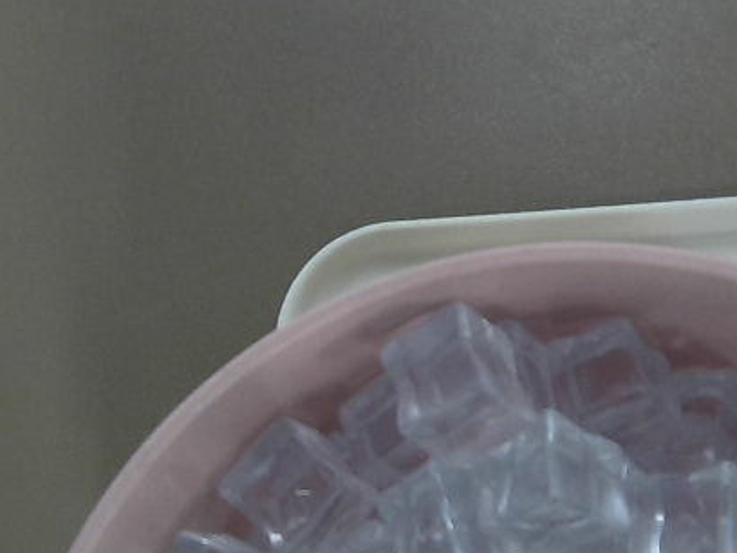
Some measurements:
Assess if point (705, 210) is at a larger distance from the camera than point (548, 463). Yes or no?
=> Yes
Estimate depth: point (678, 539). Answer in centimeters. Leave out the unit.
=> 16.0
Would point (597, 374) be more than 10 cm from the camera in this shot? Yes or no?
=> Yes
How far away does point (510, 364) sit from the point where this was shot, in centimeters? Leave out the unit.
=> 16.5
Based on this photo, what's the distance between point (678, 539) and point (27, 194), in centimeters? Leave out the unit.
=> 21.8
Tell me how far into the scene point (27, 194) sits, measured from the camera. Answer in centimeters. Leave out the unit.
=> 27.3
